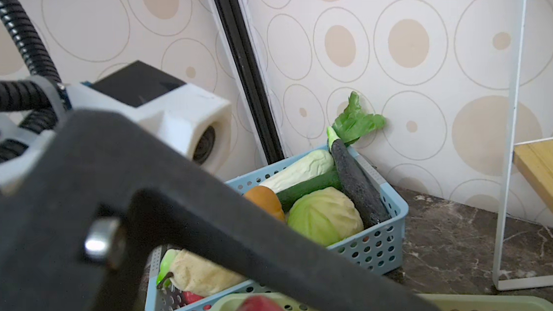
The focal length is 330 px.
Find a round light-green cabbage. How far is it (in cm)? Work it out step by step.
Pixel: (324, 218)
Endpoints: (311, 193), (334, 243)
Apparent size = √((334 - 311)² + (243 - 193)²) = 55 px
Real size ≈ 6.1 cm
Depth = focal length · real size / apparent size = 330 · 6.1 / 55 = 36.6 cm
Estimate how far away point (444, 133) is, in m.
0.465
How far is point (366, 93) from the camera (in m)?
0.516
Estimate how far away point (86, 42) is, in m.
0.458
